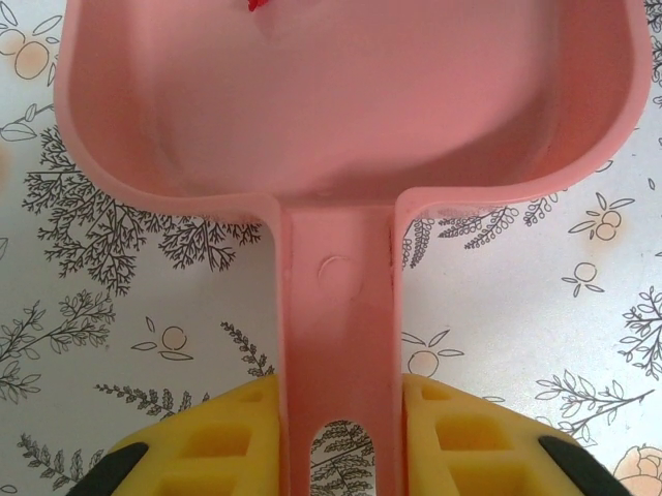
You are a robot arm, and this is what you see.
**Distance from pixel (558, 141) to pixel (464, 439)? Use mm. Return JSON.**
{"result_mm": 83}

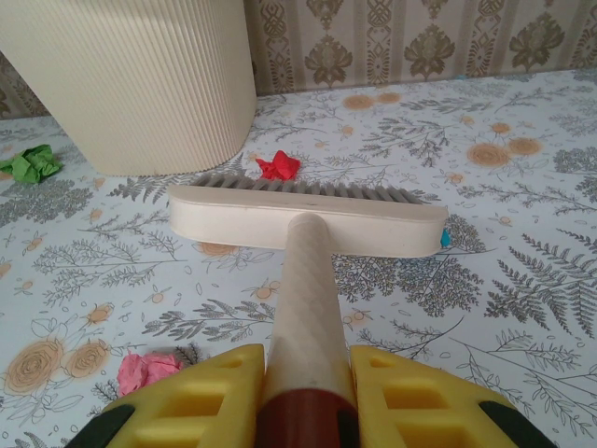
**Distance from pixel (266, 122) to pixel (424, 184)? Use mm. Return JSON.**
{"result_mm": 222}

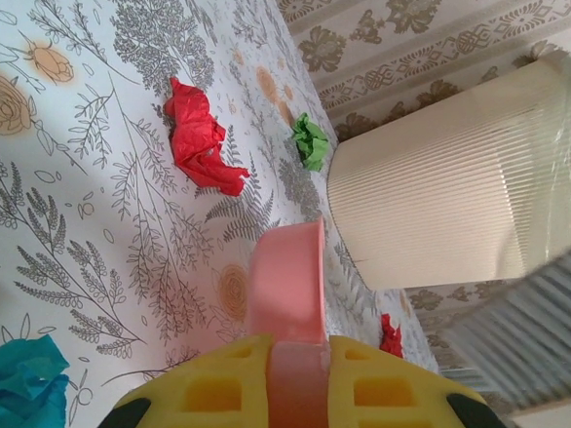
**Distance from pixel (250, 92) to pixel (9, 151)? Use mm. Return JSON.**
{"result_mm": 245}

